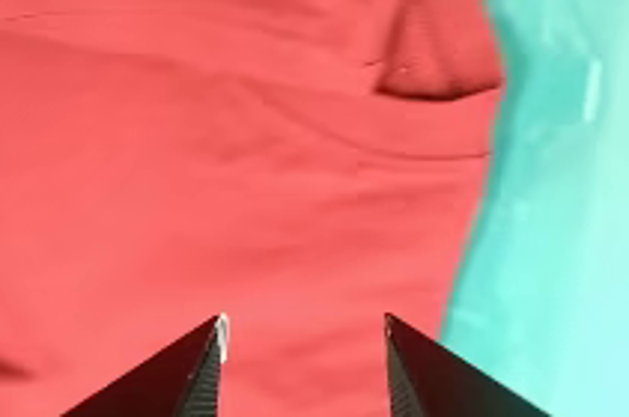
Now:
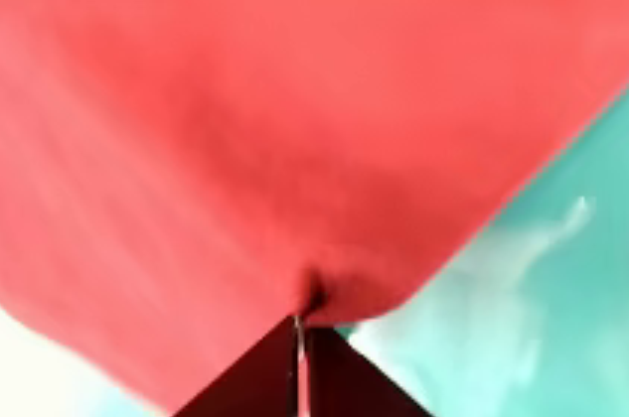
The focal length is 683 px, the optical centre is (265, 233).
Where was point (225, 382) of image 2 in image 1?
on the gripper
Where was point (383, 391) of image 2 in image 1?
on the gripper
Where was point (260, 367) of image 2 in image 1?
on the gripper
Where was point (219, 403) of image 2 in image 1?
on the gripper
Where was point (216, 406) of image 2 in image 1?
on the gripper
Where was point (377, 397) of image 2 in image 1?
on the gripper
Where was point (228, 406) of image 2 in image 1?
on the gripper
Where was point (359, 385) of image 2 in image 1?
on the gripper
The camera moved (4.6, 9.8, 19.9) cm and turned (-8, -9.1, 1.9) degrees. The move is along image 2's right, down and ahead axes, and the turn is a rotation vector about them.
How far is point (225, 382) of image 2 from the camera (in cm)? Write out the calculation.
Same point in image 1: it moves with the camera, so can't triangulate
Estimated depth ≈ 12.5 cm
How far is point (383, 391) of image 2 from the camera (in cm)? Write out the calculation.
Same point in image 1: it moves with the camera, so can't triangulate
Estimated depth ≈ 12.0 cm
